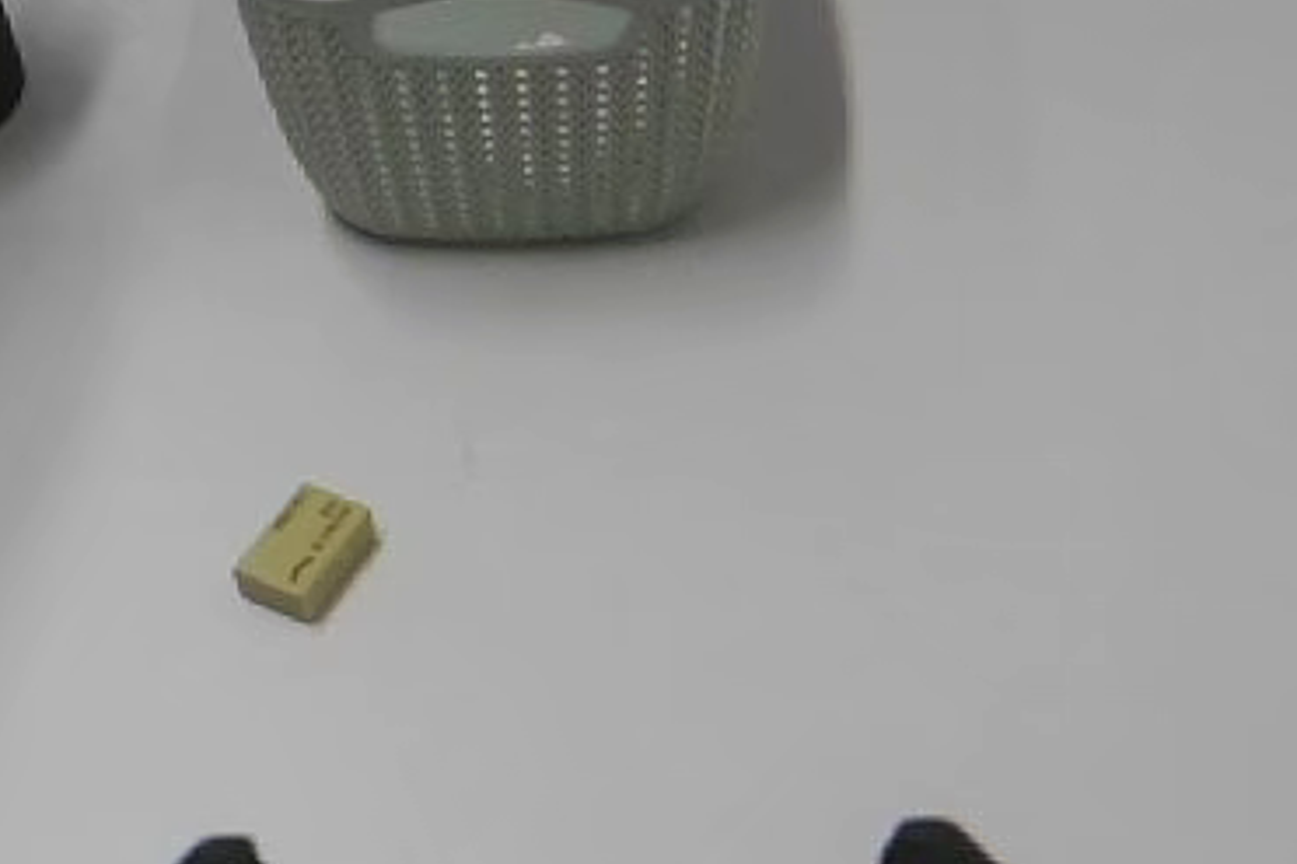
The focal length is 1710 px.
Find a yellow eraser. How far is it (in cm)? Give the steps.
Position in the image: (323, 536)
Edge pixels: (269, 605), (347, 502)
Size in the image = √((347 - 269)² + (605 - 502)²) = 129 px
True size ≈ 3.2 cm
Depth = focal length × true size / size in the image = 1710 × 3.2 / 129 = 42.4 cm
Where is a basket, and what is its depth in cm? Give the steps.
Position in the image: (564, 54)
Edge pixels: (249, 34), (756, 34)
Size in the image = 756 - 249 = 507 px
True size ≈ 13.0 cm
Depth = focal length × true size / size in the image = 1710 × 13.0 / 507 = 43.8 cm
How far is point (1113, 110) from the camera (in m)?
0.517
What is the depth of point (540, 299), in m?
0.477
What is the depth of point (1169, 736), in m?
0.382
